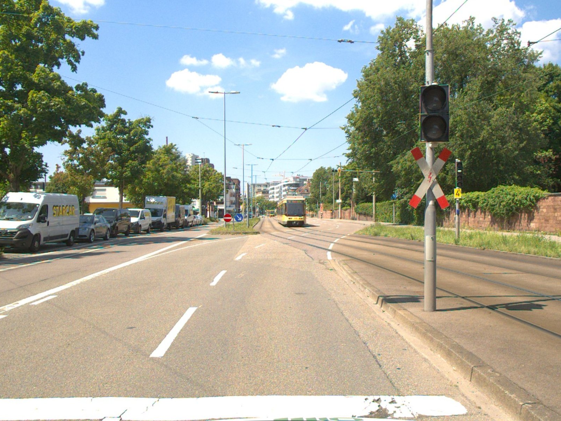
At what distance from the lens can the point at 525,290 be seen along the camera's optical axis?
32.6 ft

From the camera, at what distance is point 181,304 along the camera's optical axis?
9370mm

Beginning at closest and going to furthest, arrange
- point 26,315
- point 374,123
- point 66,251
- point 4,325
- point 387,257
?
point 4,325 < point 26,315 < point 387,257 < point 66,251 < point 374,123

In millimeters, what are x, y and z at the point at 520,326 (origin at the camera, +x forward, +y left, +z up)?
(6780, -2889, -1330)

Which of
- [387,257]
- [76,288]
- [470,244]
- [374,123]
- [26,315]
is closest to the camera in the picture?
[26,315]

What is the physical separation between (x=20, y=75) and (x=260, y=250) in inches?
576

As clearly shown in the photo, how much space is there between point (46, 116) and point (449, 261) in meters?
20.2

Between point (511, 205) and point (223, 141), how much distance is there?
2104cm

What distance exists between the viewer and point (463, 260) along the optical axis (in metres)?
16.1

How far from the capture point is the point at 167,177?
58029 mm

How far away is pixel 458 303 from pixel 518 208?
1040 inches

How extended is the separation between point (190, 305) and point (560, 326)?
17.9 feet

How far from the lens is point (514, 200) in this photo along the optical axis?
3224 cm

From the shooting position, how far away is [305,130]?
1147 inches

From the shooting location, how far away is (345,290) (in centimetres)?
1090

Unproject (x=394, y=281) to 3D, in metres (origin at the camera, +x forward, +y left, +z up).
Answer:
(11.31, -2.28, -1.35)

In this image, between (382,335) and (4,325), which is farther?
(4,325)

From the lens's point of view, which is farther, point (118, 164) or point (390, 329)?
point (118, 164)

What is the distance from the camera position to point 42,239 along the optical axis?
81.9 ft

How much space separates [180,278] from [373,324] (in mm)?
6595

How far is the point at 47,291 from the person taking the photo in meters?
11.0

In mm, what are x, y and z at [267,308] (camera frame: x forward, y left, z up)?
(8774, 204, -1438)

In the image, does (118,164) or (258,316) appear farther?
(118,164)
